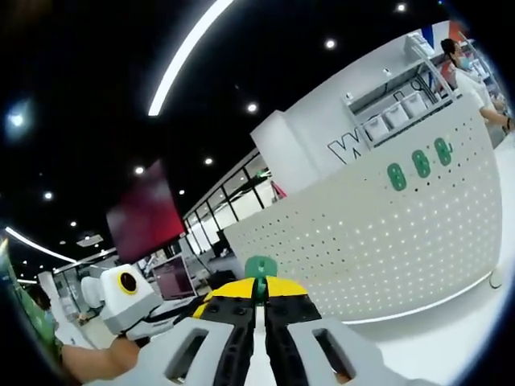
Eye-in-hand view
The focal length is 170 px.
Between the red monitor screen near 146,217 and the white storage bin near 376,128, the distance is 227.0 centimeters.
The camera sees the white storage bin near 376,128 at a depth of 153.4 centimeters.
